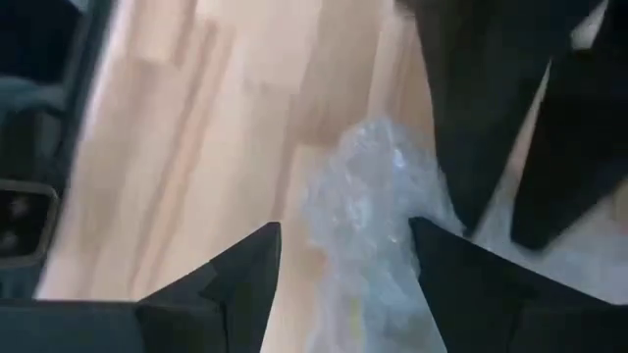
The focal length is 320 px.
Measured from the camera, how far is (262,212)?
0.207 metres

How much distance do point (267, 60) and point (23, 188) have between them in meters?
0.163

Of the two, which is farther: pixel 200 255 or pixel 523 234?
pixel 200 255

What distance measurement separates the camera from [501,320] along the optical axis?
6.3 centimetres

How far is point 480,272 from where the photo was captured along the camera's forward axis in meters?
0.070

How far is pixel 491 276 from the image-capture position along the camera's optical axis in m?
0.067

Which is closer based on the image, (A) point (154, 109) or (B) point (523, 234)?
(B) point (523, 234)

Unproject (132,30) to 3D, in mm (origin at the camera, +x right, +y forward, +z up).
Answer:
(-123, 214, 100)

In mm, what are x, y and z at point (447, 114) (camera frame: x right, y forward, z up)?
(43, 101, 20)

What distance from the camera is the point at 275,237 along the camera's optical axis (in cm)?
9.2

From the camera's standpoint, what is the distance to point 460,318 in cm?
7.7

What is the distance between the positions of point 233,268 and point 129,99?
0.616 ft

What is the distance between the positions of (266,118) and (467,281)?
17.0cm

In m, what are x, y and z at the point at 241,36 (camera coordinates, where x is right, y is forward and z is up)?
(-0.051, 0.220, 0.098)

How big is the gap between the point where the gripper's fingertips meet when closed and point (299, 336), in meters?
0.122

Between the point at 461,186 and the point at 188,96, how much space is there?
0.181m

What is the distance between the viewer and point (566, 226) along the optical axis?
0.323 feet

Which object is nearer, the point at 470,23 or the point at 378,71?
the point at 470,23

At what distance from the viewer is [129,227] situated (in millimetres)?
198

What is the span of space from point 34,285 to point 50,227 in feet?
0.117

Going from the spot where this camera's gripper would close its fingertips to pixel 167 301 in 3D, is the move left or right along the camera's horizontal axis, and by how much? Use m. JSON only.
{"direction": "left", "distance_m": 0.036}

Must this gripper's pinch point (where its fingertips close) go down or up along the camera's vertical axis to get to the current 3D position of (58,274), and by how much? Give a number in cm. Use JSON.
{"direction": "down", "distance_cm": 4.0}

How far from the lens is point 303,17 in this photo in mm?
227

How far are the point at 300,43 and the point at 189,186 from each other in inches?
4.90

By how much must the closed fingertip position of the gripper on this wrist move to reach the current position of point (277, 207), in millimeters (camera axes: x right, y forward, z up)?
(-35, 99, -1)
